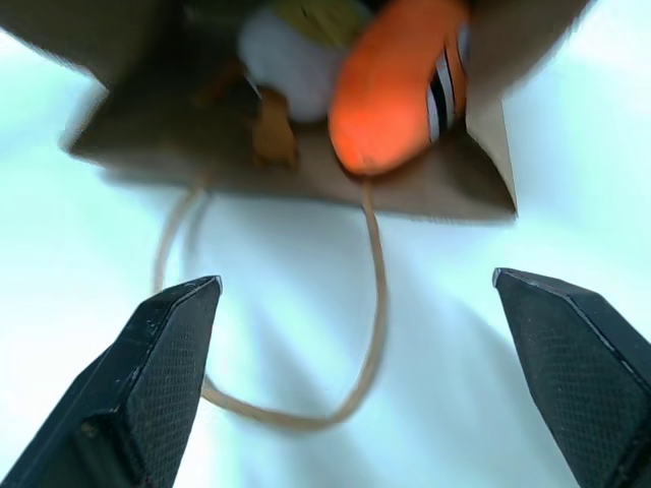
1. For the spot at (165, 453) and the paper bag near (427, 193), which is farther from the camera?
The paper bag near (427, 193) lies farther out.
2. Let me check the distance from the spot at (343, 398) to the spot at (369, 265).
I'd say 2.1 inches.
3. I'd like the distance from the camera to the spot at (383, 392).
About 5.4 inches.
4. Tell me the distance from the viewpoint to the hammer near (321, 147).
I can't tell, because I don't see any hammer.
